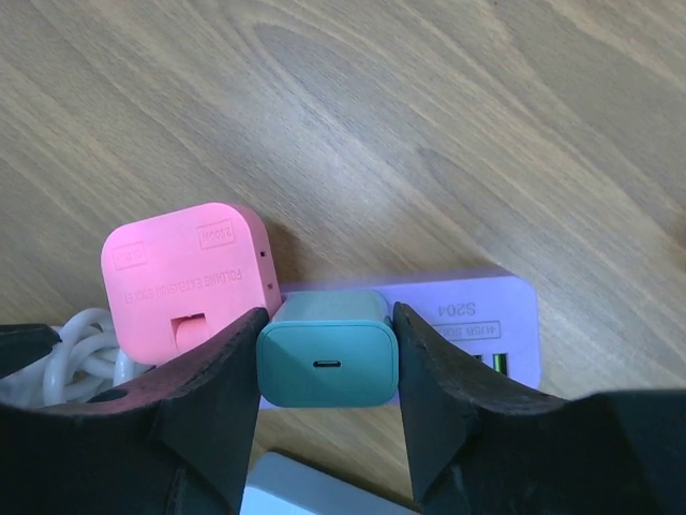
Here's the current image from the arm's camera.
Which way, left or right, should a helper shove the pink cube adapter, as seen by the camera, so the gap between it and the gripper shrinks? Format: JSON
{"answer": "right"}

When shrinking the frame from the left edge only, which survives the crop longest, the purple power strip or the teal charger plug? Format: JSON
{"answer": "the purple power strip"}

To make space for a caption beside the pink cube adapter, away from the teal charger plug, should the image be padded on the left or right edge? Format: JSON
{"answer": "left"}

